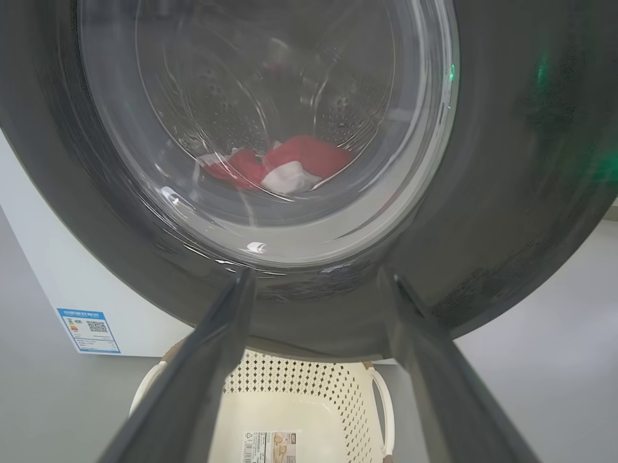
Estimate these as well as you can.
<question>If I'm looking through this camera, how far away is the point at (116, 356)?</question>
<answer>57.2cm</answer>
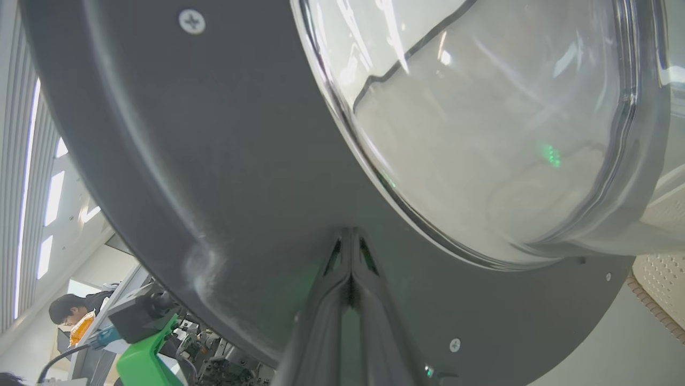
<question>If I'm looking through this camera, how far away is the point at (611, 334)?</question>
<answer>42.0cm</answer>
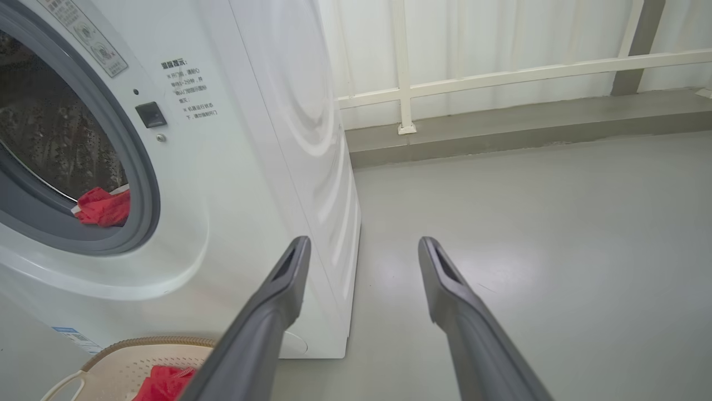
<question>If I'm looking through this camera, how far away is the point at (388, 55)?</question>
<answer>108.3cm</answer>
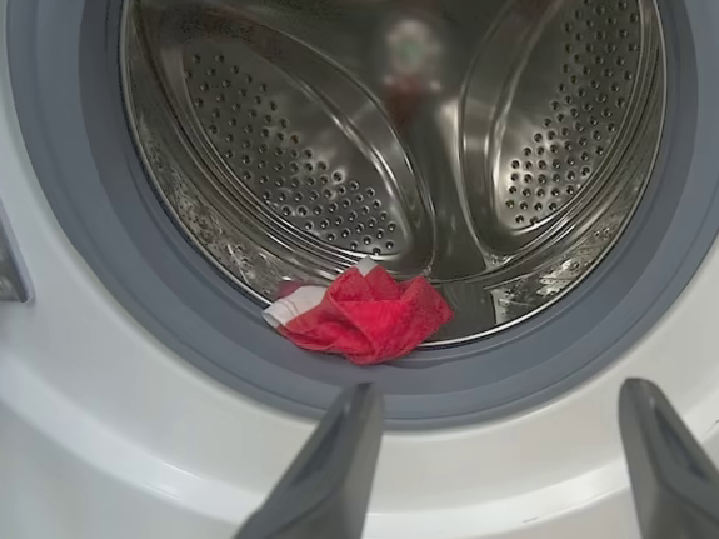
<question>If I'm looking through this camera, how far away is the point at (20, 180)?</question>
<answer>32.9cm</answer>
